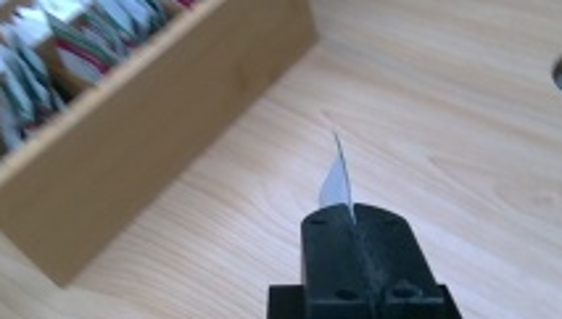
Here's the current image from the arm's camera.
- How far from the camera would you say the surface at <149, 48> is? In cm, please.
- about 30.5 centimeters
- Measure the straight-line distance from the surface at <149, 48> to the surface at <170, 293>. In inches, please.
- about 5.0 inches
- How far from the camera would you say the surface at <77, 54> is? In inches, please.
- about 12.7 inches
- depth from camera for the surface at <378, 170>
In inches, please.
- about 12.3 inches
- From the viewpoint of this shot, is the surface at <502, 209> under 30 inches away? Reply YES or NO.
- YES
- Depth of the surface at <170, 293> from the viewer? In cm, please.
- about 28.9 centimeters
